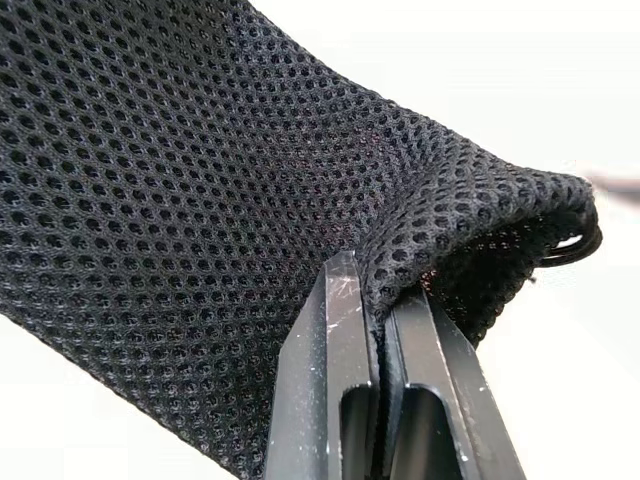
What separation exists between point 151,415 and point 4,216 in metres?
0.048

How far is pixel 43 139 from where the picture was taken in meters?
0.081

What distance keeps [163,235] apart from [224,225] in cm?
1.6

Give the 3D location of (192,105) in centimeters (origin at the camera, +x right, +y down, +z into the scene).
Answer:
(-3.5, -3.7, 10.7)

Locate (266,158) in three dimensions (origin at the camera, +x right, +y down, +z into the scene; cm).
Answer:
(-1.6, -2.4, 11.5)

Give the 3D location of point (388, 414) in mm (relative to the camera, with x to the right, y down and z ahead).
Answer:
(11, 27, 61)

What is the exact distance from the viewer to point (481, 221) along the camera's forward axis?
0.067 meters

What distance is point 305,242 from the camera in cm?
11.3

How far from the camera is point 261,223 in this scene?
0.108 meters

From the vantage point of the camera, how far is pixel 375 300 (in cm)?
6.7

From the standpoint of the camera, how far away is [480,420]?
2.16 inches

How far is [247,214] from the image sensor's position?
10.5 cm

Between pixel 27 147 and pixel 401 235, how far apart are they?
0.077 meters

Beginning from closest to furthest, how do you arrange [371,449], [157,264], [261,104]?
[371,449] → [157,264] → [261,104]

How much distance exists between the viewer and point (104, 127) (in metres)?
0.091

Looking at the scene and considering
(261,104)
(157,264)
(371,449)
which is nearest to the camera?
(371,449)

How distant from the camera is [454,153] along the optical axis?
3.62 inches

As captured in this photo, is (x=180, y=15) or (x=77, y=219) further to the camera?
(x=180, y=15)

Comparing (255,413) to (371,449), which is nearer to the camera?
(371,449)

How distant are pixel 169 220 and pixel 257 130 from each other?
4.1cm

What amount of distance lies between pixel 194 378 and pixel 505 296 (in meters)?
0.073

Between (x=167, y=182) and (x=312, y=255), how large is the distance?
1.68 inches

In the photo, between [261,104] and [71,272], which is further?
[261,104]
